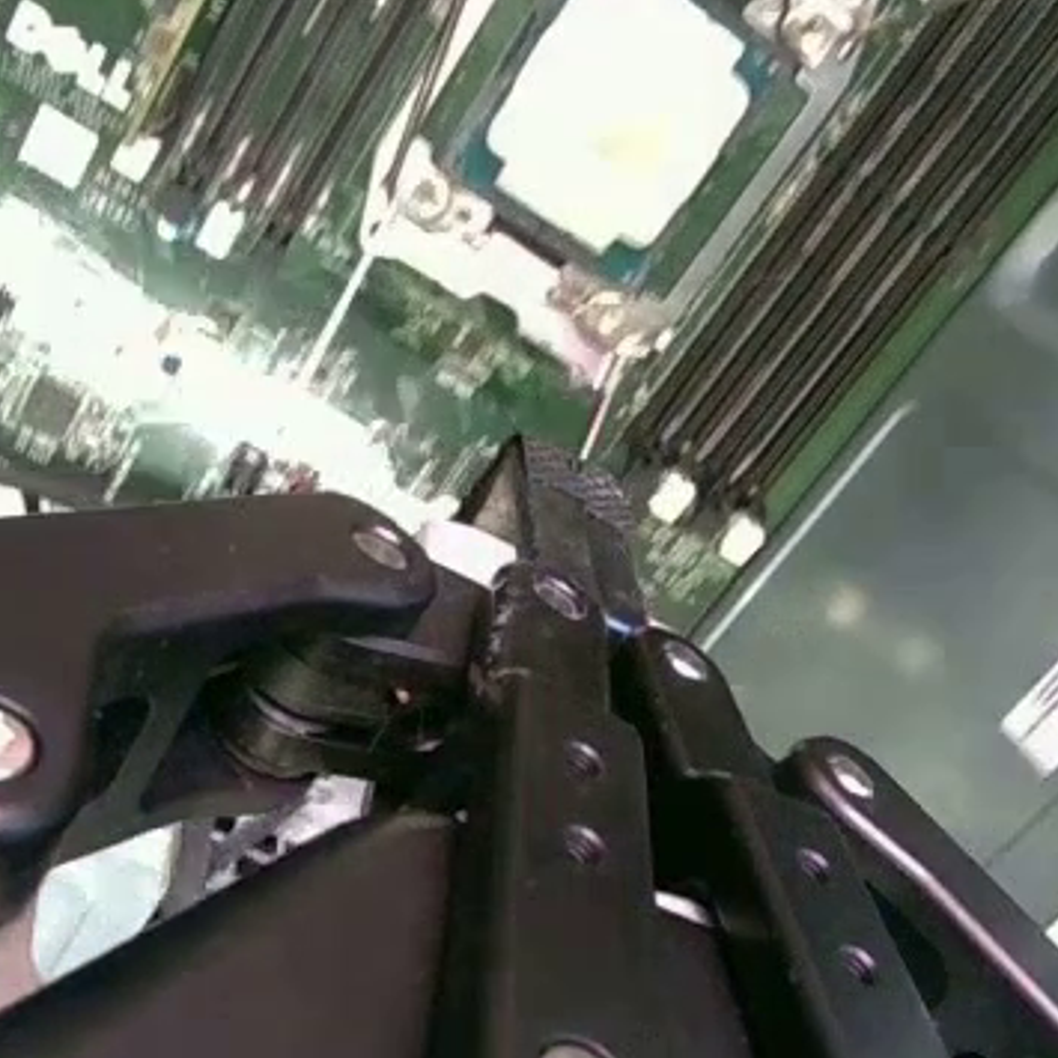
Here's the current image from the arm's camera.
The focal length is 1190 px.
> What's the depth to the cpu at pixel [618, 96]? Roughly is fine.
That's 24 cm.
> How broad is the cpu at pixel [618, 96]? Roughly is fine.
My estimate is 4 cm.
